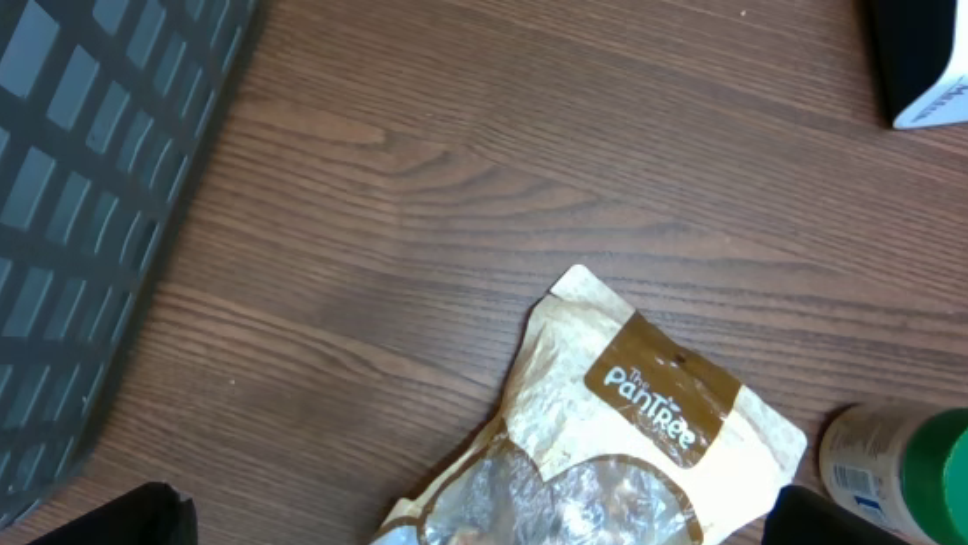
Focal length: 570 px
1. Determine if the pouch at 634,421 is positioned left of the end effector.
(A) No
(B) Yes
A
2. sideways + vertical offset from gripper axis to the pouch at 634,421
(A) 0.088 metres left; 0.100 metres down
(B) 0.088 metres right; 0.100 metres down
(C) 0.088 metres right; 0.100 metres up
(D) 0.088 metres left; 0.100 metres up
B
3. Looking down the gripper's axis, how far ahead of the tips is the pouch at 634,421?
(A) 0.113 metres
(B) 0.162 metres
B
